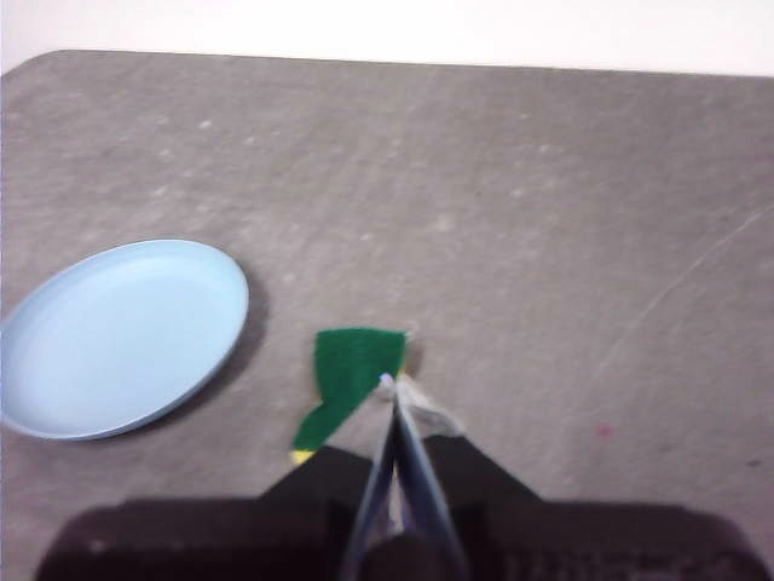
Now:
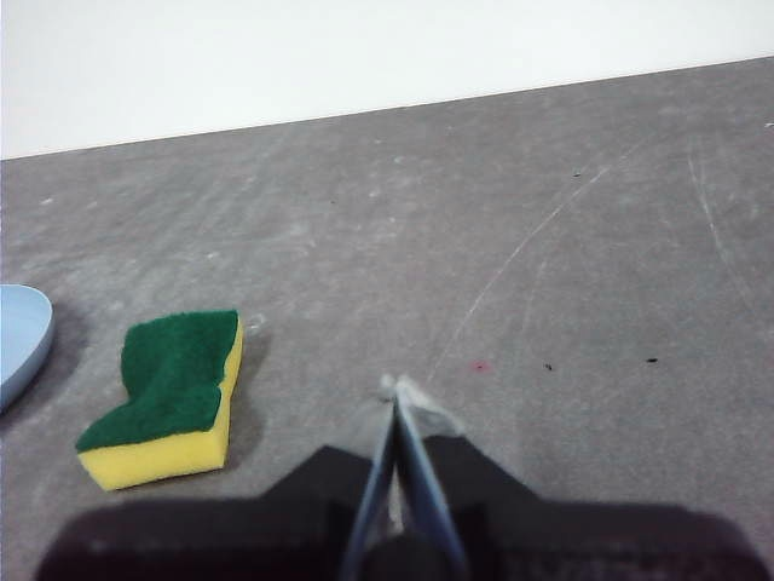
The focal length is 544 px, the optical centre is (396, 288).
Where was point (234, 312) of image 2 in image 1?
[401, 335]
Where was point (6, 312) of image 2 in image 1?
[201, 271]
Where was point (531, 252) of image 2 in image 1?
[666, 311]
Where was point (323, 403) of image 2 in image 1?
[469, 432]
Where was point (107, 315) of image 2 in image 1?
[282, 286]
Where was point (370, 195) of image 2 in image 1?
[514, 193]
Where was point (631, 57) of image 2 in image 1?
out of view
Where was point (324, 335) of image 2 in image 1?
[470, 360]
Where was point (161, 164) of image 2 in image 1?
[307, 97]
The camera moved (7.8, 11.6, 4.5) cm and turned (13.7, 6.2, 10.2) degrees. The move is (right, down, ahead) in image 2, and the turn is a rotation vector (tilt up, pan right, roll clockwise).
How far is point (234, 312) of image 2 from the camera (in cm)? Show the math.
Match in image 1: (401, 335)
Lens distortion: small
With the camera's turn undone = (401, 335) rotated by (-13.7, -6.2, -10.2) degrees = (362, 475)
Shift in y = 475 - 312 = 163 px
Pixels from centre = 475 - 288 = 187 px
Depth = (focal length × move down - pixels from centre × move ahead) / shift = (544 × 11.6 - 187 × 4.5) / 163 = (6310.4 - 841.5) / 163 = 5468.9 / 163 = 33.6 cm
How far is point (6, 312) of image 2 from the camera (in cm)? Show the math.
Match in image 1: (201, 271)
Lens distortion: small
With the camera's turn undone = (201, 271) rotated by (-13.7, -6.2, -10.2) degrees = (137, 448)
Shift in y = 448 - 312 = 136 px
Pixels from centre = 448 - 288 = 160 px
Depth = (focal length × move down - pixels from centre × move ahead) / shift = (544 × 11.6 - 160 × 4.5) / 136 = (6310.4 - 720) / 136 = 5590.4 / 136 = 41.1 cm
